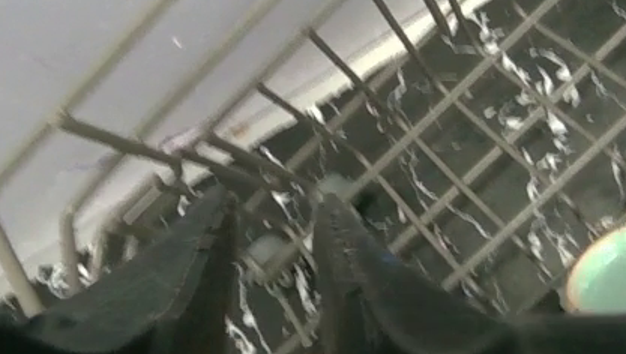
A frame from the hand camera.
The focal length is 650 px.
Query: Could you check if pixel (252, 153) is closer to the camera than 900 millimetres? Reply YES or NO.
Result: YES.
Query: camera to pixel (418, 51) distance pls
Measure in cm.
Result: It's 37.7 centimetres away.
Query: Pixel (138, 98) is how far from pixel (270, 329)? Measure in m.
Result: Looks like 0.161 metres.
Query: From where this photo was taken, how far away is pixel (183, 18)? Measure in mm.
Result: Somewhere near 337 millimetres.
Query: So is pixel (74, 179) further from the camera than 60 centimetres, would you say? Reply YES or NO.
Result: NO.
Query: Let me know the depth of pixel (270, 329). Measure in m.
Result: Approximately 0.400 metres.
